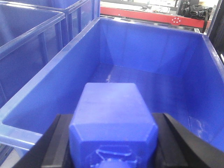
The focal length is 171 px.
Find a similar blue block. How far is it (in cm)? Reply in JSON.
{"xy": [112, 109], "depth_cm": 8.8}
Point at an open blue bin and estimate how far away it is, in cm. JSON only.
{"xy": [151, 46], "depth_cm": 56.9}
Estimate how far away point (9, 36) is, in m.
0.685
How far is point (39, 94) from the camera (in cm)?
29.4
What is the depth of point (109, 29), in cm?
57.5
